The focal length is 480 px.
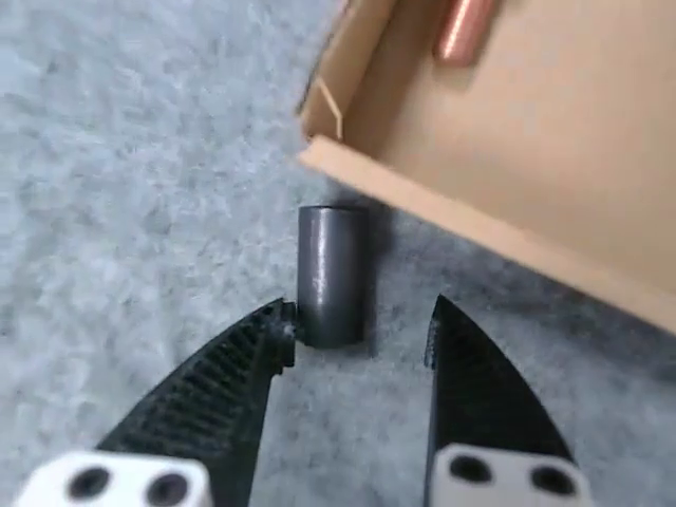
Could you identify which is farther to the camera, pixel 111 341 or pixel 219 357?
pixel 111 341

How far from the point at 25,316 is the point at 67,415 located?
0.033 metres

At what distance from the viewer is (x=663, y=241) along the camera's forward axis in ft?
0.416

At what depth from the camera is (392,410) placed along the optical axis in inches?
5.39

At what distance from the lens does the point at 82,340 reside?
0.148 m

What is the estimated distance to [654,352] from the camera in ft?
0.430

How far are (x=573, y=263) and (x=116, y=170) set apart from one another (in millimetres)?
123

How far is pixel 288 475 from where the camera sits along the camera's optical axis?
0.141 metres

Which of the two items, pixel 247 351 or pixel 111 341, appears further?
pixel 111 341

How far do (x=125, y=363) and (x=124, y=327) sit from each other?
1.1 cm

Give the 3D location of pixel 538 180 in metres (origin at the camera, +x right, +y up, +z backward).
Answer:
(0.056, 0.018, -0.130)

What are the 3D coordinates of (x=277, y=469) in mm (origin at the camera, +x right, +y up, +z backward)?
(-16, -66, -141)

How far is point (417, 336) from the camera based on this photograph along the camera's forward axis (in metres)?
0.135

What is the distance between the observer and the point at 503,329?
0.132 m

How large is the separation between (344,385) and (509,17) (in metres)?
0.109

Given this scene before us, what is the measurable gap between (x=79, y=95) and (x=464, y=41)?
0.108 meters

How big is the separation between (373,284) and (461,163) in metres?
0.041

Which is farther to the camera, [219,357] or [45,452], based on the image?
[45,452]

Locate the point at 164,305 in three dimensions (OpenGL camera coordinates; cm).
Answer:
(-5.0, -1.8, -14.4)

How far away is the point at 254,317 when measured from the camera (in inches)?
4.86

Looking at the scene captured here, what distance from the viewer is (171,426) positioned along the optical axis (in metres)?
0.088
